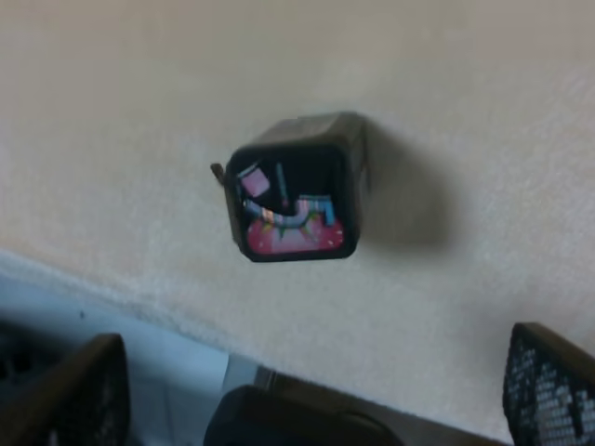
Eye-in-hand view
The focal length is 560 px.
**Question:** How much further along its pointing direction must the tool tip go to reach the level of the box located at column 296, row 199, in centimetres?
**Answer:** 7.8 cm

